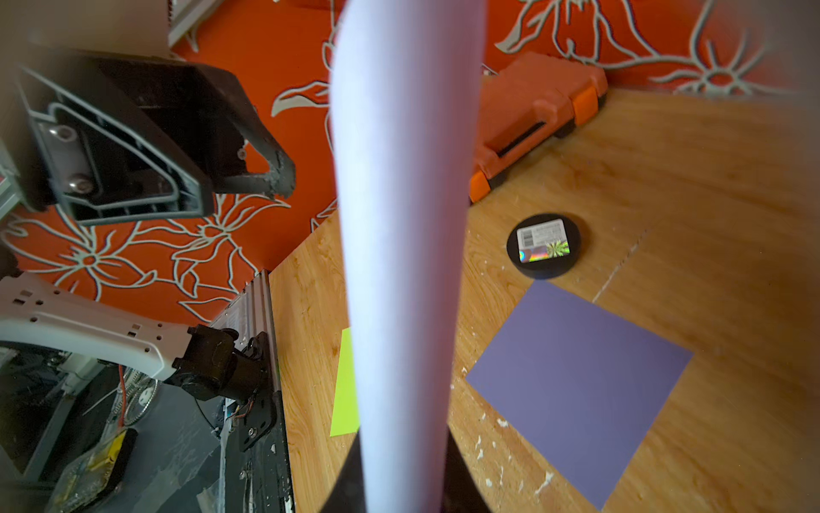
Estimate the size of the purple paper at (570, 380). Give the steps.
Physical size ≈ 14.5 cm
Opposite edges: (533, 445), (610, 313)
Size in the image = √((610 - 533)² + (445 - 313)²) = 153 px
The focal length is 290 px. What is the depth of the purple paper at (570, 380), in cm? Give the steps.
Depth = focal length × physical size / size in the image = 290 × 14.5 / 153 = 27.5 cm
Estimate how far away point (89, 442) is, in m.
0.764
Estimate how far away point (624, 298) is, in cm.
29.4
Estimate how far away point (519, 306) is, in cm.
34.7
